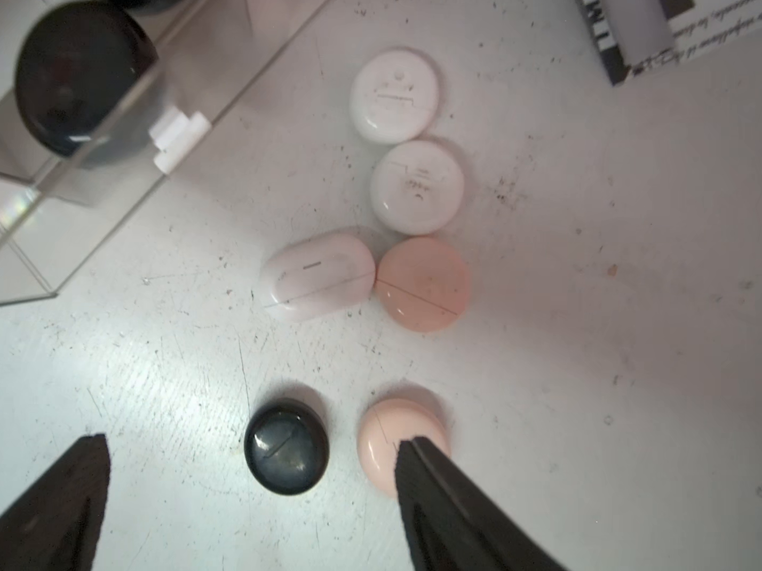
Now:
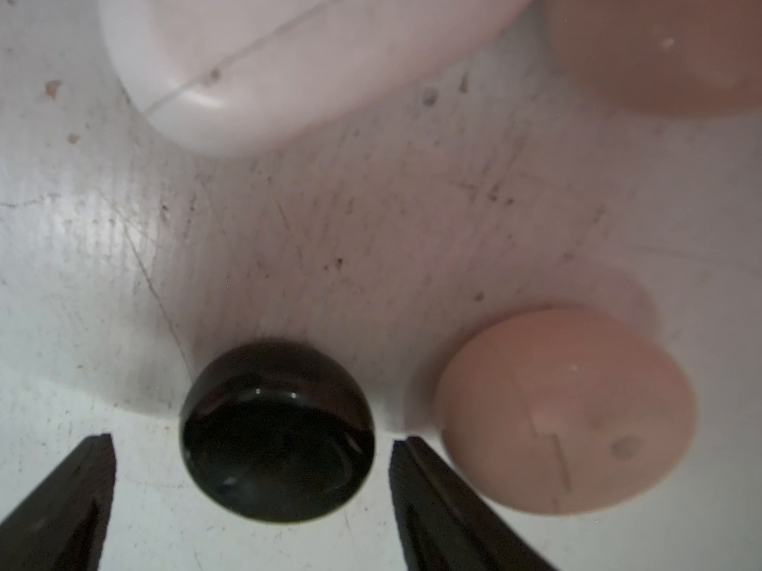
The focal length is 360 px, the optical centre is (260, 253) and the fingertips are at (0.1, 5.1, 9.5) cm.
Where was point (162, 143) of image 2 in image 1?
[262, 314]
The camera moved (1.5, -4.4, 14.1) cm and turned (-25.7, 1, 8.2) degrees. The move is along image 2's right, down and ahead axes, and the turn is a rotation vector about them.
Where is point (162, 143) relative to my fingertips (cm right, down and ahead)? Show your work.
Same point in image 1: (262, 314)
Lens distortion: small
With the camera's turn undone = (262, 314) rotated by (25.7, -1, -8.2) degrees = (253, 149)
Shift in x = 253 - 162 = 91 px
Pixels from centre = 253 - 260 = -7 px
Depth = (focal length * move right - pixels from centre * move ahead) / shift = (360 * 1.5 - (-7) * 14.1) / 91 = (540 - (-98.7)) / 91 = 638.7 / 91 = 7.0 cm
Right of the camera = (x - centre x) * depth / focal length = (162 - 260) * 7.0 / 360 = -1.9 cm
Down from the camera = (y - centre y) * depth / focal length = (143 - 253) * 7.0 / 360 = -2.1 cm
From the fingertips = (right, down, depth) - fingertips = (-1.9, -2.1, 7.0) - (0.1, 5.1, 9.5) = (-2.0, -7.2, -2.5) cm
Between the fingers? no
